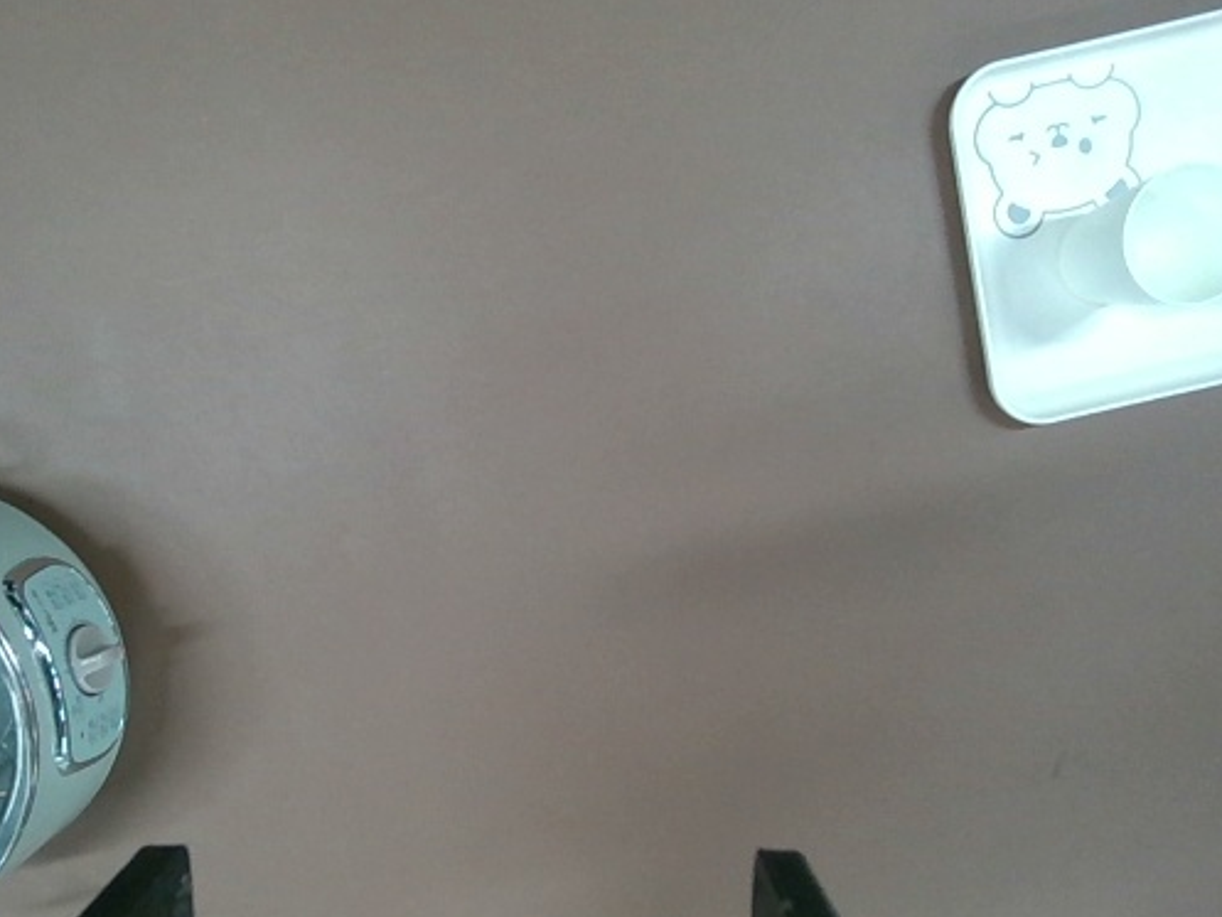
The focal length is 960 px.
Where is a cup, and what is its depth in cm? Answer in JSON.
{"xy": [1181, 237], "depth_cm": 52.8}
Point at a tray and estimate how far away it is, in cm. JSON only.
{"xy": [1068, 126], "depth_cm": 58.3}
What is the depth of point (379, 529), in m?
0.615
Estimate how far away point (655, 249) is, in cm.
59.2
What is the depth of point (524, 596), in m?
0.622
